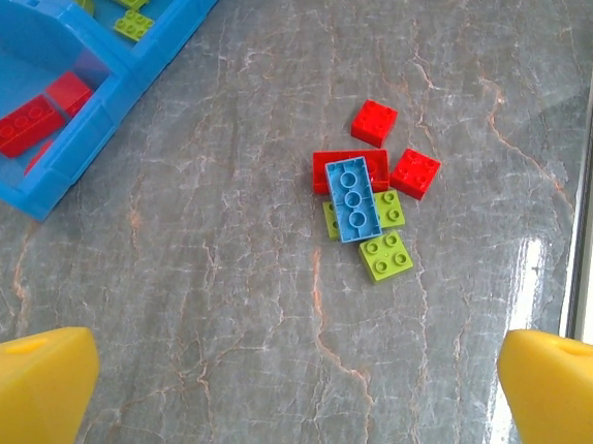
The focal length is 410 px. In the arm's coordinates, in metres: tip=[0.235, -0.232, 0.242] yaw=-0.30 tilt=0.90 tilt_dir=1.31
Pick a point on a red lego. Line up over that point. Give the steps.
Red lego: pixel (373, 123)
Spot straight below the gripper: (318, 377)
Gap right in the picture ≈ 0.057 m
Gap up in the picture ≈ 0.208 m
Picture right, in the arm's axes = (cos(yaw), sin(yaw)) = (cos(-0.30), sin(-0.30)) = (0.955, -0.296)
Picture up, in the arm's axes = (-sin(yaw), cos(yaw)) = (0.296, 0.955)
Move = gap right · picture right + gap up · picture up = 0.057 · (0.955, -0.296) + 0.208 · (0.296, 0.955) = (0.116, 0.182) m
New position = tip + move = (0.235, -0.232) + (0.116, 0.182) = (0.351, -0.050) m
Distance to move = √(0.116² + 0.182²) = 0.216 m
Lined up to begin with (within 0.02 m)? 0.216 ≥ 0.02, so no
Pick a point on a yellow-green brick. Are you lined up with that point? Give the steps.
Yellow-green brick: pixel (384, 255)
Spot straight below the gripper: (318, 377)
Gap right in the picture ≈ 0.054 m
Gap up in the picture ≈ 0.086 m
Picture right, in the arm's axes = (cos(yaw), sin(yaw)) = (cos(-0.30), sin(-0.30)) = (0.955, -0.296)
Picture up, in the arm's axes = (-sin(yaw), cos(yaw)) = (0.296, 0.955)
Move = gap right · picture right + gap up · picture up = 0.054 · (0.955, -0.296) + 0.086 · (0.296, 0.955) = (0.077, 0.066) m
New position = tip + move = (0.235, -0.232) + (0.077, 0.066) = (0.312, -0.166) m
Distance to move = √(0.077² + 0.066²) = 0.101 m
Lined up (within 0.02 m)? 0.101 ≥ 0.02, so no
